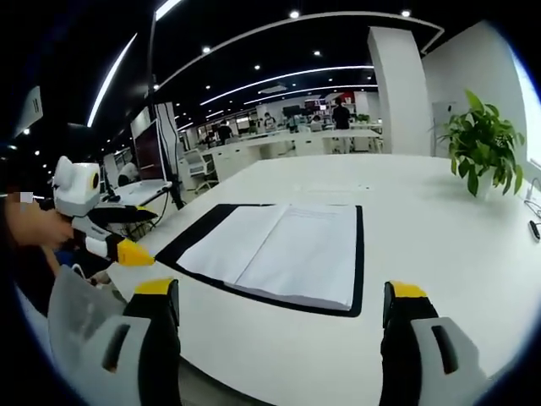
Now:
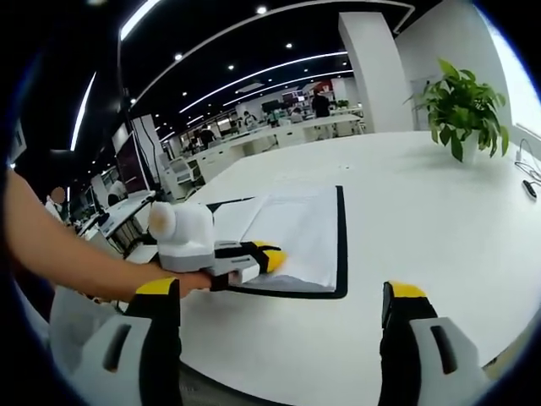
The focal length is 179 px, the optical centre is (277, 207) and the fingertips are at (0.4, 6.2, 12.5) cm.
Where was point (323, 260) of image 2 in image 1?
[341, 279]
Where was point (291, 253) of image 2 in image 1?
[309, 268]
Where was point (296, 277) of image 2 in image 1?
[313, 293]
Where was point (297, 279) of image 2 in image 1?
[314, 295]
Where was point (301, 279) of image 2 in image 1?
[318, 296]
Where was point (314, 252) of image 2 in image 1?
[333, 270]
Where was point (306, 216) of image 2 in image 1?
[325, 233]
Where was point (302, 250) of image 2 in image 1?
[320, 267]
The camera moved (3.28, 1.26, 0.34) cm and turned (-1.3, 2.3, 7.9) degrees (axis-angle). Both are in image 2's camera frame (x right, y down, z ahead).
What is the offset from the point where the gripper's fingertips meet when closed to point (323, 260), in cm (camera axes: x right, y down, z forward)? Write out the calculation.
Same point in image 1: (341, 279)
Lens distortion: too large to triangulate
Depth by eye ≈ 24.0 cm
Right of the camera ≈ 6.5 cm
Down from the camera ≈ 7.4 cm
Offset = (right, down, depth) - fingertips = (6.5, 7.4, 24.0) - (0.4, 6.2, 12.5) = (6.1, 1.2, 11.5) cm
If I closed now, would that point be between the fingertips? no
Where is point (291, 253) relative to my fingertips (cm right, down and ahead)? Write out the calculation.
Same point in image 1: (309, 268)
Lens distortion: too large to triangulate
Depth by eye ≈ 27.3 cm
Right of the camera = (x - centre x) * depth / focal length = (291 - 277) * 27.3 / 179 = 2.1 cm
Down from the camera = (y - centre y) * depth / focal length = (253 - 207) * 27.3 / 179 = 7.0 cm
Offset = (right, down, depth) - fingertips = (2.1, 7.0, 27.3) - (0.4, 6.2, 12.5) = (1.7, 0.8, 14.8) cm
If I closed now, would that point be between the fingertips? no
